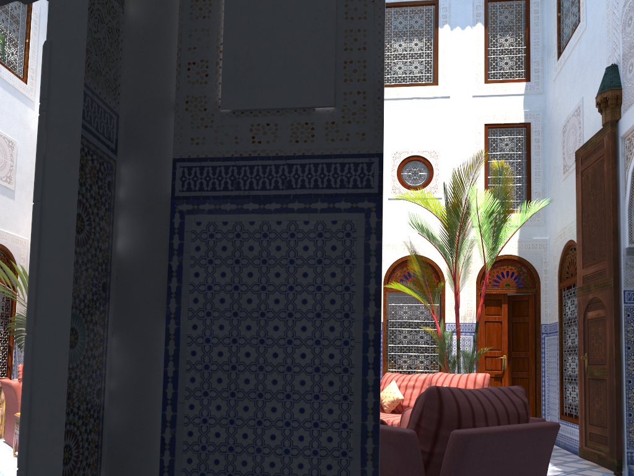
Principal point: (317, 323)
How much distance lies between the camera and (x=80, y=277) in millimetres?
1097

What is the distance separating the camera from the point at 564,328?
17.0 feet

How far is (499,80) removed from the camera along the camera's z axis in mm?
5793

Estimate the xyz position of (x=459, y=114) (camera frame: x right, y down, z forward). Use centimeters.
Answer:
(153, -224, 582)

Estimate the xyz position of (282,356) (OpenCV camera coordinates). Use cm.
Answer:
(-7, 7, 116)

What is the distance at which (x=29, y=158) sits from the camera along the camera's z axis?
6117 mm

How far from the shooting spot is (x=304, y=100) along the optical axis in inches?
46.9

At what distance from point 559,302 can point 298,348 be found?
4.71 meters

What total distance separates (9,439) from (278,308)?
423 centimetres

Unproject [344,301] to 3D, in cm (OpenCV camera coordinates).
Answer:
(6, -5, 115)

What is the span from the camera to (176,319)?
1195 millimetres

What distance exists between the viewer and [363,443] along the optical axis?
1.13 metres

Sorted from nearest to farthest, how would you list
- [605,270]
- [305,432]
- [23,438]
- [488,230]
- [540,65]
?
1. [23,438]
2. [305,432]
3. [605,270]
4. [488,230]
5. [540,65]

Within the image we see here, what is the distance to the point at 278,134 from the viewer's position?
3.93ft

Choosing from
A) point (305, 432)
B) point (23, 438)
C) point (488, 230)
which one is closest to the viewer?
point (23, 438)

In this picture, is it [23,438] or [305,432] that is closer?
[23,438]

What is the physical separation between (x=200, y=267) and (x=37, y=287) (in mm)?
352

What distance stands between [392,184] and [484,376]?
8.43ft

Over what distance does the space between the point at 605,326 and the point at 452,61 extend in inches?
138

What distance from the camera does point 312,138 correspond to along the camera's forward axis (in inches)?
46.8

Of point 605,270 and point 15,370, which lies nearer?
point 605,270

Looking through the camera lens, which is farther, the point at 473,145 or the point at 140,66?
the point at 473,145

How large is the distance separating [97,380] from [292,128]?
695mm
